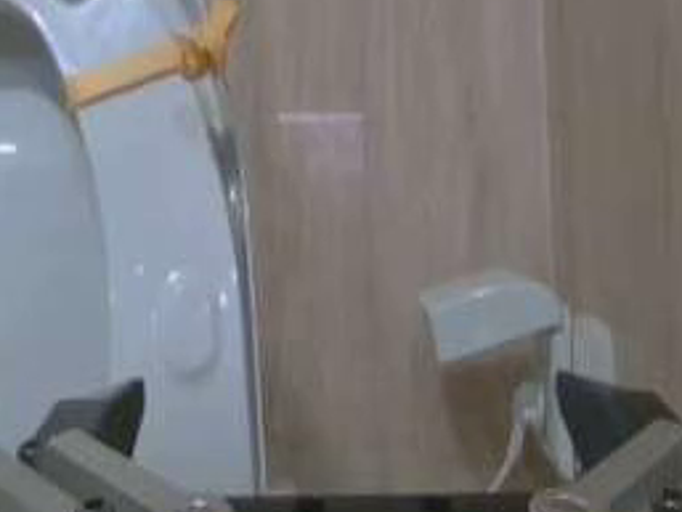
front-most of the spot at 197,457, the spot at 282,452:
The spot at 197,457.
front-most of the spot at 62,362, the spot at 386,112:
The spot at 62,362.
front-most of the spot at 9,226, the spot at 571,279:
The spot at 9,226.
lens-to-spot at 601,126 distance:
73.6 centimetres.
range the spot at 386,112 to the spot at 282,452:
27.2 centimetres.
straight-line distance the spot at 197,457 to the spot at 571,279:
43.9 centimetres.
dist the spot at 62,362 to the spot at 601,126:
45.7 centimetres.
